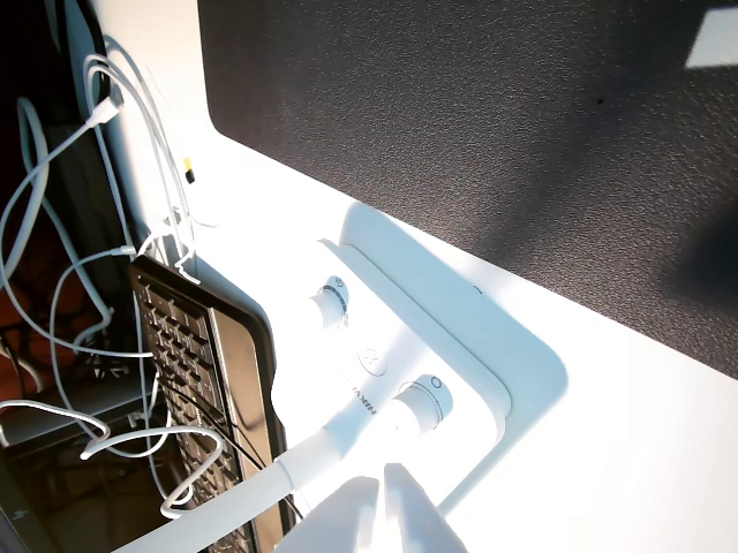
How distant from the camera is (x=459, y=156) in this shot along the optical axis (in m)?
0.09

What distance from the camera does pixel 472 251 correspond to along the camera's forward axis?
3.54 inches

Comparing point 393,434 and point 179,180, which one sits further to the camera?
point 179,180

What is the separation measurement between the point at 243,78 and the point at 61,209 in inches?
8.97

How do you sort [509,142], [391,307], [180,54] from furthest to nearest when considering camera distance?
[180,54] → [391,307] → [509,142]

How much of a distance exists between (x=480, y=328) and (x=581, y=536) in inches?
2.00

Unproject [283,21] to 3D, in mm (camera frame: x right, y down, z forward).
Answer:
(-18, -72, 112)

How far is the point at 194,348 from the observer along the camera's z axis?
9.19 inches

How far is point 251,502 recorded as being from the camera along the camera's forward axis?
0.13 meters

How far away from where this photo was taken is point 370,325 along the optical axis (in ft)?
0.36

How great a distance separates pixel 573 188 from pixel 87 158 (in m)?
0.30

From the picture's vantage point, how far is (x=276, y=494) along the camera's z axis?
12.9cm

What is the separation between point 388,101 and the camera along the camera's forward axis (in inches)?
3.71

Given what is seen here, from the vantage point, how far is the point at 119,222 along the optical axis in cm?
30.7

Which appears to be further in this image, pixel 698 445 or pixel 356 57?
pixel 356 57

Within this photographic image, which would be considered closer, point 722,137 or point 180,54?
point 722,137

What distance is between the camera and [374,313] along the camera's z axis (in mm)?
108

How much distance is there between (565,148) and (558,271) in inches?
0.82

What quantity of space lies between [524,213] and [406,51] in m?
0.04

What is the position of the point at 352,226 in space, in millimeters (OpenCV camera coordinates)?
(-1, -21, 120)

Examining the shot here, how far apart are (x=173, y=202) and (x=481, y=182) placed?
0.18 meters

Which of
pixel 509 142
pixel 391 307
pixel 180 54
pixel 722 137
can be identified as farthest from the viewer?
pixel 180 54

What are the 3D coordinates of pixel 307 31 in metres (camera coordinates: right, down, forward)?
(-0.012, -0.066, 0.106)
